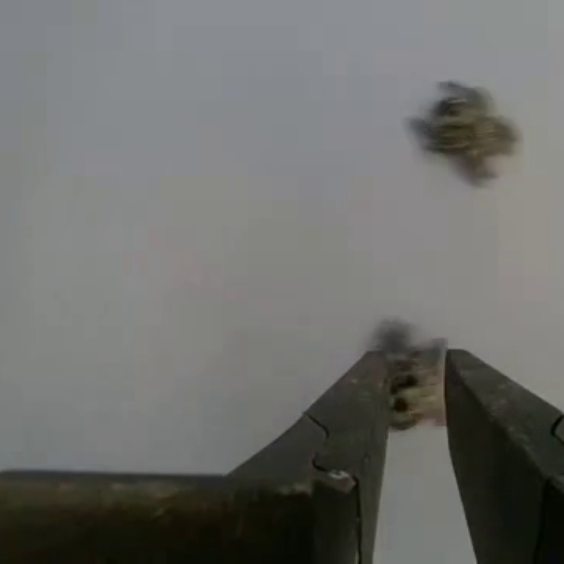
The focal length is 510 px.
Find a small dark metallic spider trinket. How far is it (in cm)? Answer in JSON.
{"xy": [467, 133], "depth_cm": 15.2}
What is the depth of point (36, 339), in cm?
11.8
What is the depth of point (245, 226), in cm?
13.4
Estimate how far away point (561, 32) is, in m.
0.169
